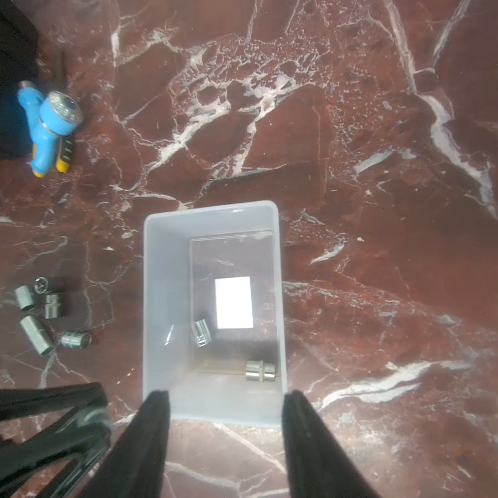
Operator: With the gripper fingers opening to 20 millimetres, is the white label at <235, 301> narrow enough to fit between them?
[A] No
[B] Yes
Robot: A
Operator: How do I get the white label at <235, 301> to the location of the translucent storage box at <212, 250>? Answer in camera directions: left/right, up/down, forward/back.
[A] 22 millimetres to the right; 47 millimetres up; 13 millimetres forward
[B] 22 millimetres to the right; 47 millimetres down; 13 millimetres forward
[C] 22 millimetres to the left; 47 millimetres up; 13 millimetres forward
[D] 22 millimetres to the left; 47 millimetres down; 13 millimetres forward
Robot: C
